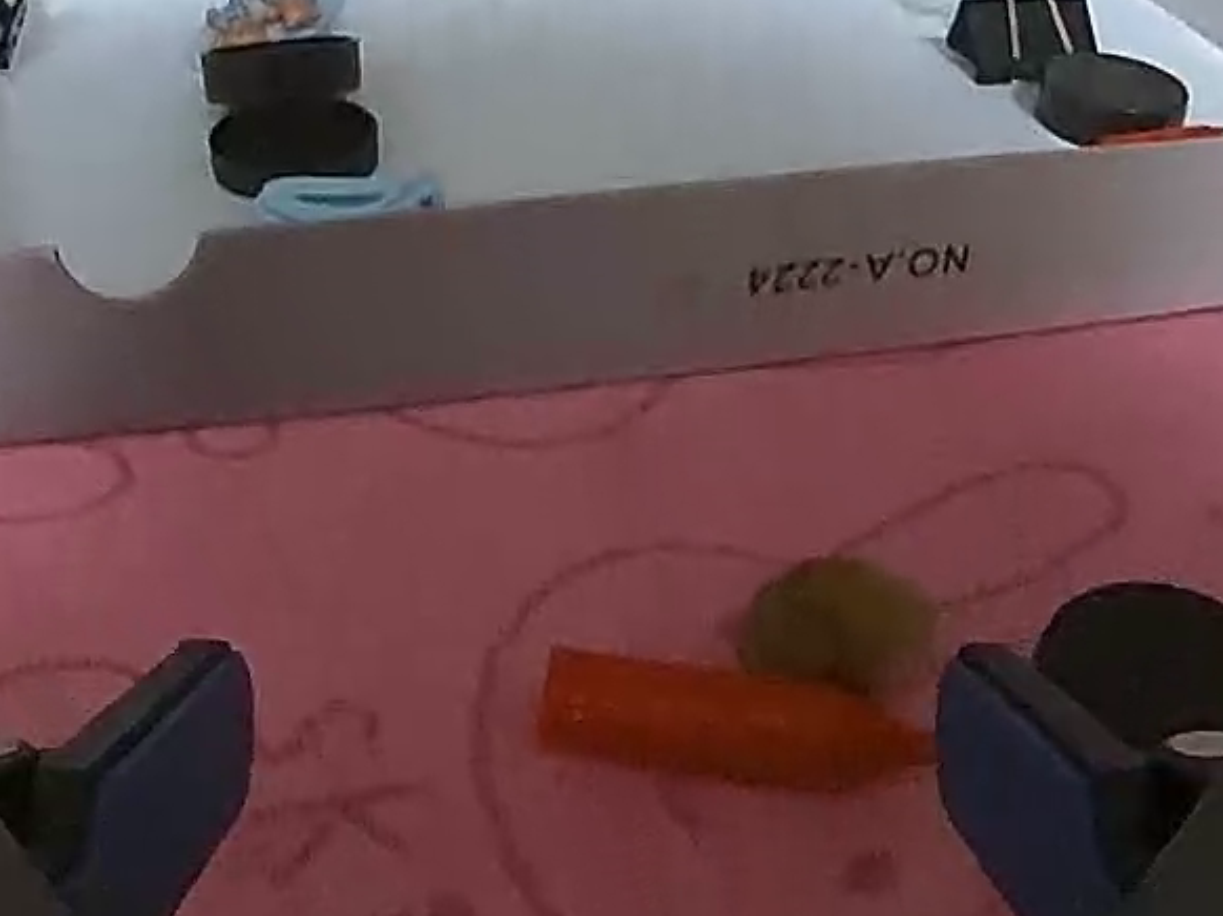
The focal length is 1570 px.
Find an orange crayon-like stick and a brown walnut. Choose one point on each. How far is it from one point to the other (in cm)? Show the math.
Orange crayon-like stick: at (723, 721), depth ≈ 17.8 cm
Brown walnut: at (837, 625), depth ≈ 18.5 cm
Difference across the image ≈ 1.7 cm
Depth difference = 18.5 - 17.8 = 0.7 cm
Straight-line distance = √(difference across the image² + depth difference²) = √(1.7² + 0.7²) = 1.8 cm
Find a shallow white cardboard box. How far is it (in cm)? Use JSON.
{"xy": [740, 278], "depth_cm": 24.4}
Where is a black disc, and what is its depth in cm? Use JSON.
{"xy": [1161, 664], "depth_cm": 18.7}
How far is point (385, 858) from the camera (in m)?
0.169
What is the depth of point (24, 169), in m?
0.302
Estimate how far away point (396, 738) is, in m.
0.185
